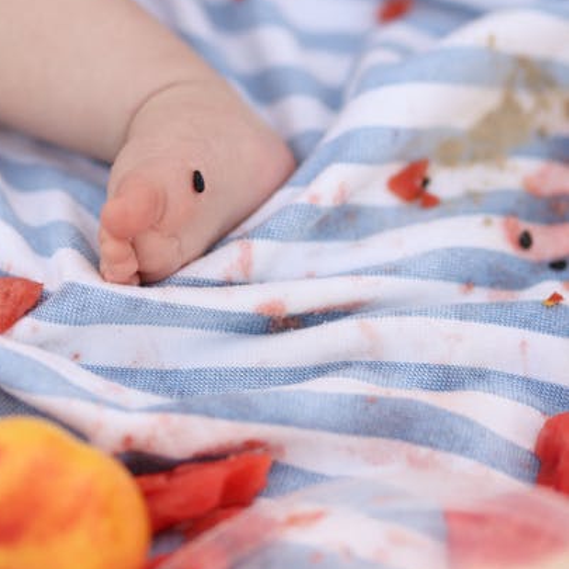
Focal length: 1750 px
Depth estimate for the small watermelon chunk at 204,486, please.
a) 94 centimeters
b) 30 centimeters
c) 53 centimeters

c

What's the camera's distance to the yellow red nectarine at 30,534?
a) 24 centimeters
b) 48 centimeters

b

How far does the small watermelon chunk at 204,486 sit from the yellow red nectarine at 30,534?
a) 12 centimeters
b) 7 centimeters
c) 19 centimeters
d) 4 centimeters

b

